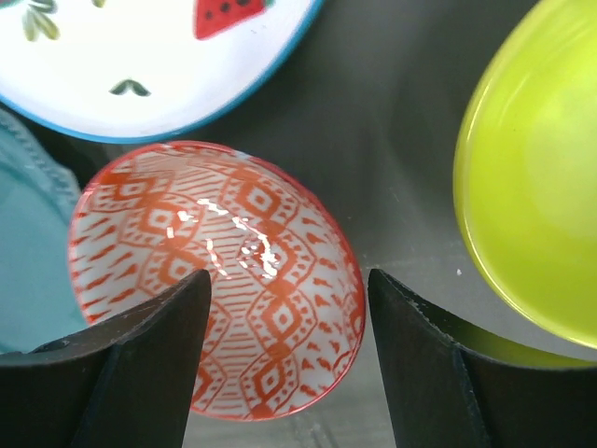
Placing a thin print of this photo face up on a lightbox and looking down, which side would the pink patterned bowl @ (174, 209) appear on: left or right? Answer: left
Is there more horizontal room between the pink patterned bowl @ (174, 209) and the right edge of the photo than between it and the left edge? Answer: yes
